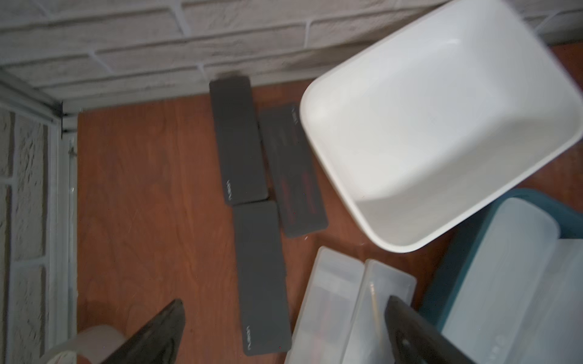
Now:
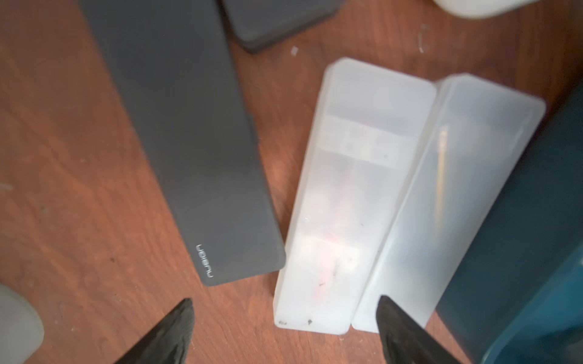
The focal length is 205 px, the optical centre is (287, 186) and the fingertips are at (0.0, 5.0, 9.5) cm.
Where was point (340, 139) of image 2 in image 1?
[324, 281]
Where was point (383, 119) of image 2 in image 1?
[343, 274]
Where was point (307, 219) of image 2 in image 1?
[305, 322]
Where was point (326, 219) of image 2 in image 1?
[315, 324]
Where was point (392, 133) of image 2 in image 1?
[348, 281]
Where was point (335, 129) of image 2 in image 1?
[321, 276]
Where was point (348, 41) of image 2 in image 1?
[329, 237]
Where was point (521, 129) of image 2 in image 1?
[407, 289]
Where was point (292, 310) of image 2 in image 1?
out of view
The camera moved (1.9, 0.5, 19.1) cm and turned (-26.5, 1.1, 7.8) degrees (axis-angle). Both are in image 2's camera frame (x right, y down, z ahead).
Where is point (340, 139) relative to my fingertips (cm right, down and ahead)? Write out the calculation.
Same point in image 1: (324, 281)
Lens distortion: small, but non-square pixels can throw off triangulation
Depth by eye ≈ 14.1 cm
Right of the camera = (x − centre x) × depth / focal length = (340 − 287) × 14.1 / 205 = 3.6 cm
Down from the camera = (y − centre y) × depth / focal length = (139 − 186) × 14.1 / 205 = -3.2 cm
From the fingertips = (right, down, depth) − fingertips = (3.6, -3.2, 14.1) − (0.0, 5.0, 9.5) = (3.6, -8.2, 4.6) cm
Is that point where the fingertips would close? no
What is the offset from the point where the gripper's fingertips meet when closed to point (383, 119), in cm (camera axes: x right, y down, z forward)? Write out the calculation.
Same point in image 1: (343, 274)
Lens distortion: small, but non-square pixels can throw off triangulation
Depth by eye ≈ 14.0 cm
Right of the camera ≈ 6.6 cm
Down from the camera ≈ -4.3 cm
From the fingertips = (right, down, depth) − fingertips = (6.6, -4.3, 14.0) − (0.0, 5.0, 9.5) = (6.6, -9.3, 4.5) cm
Is that point where the fingertips would close? no
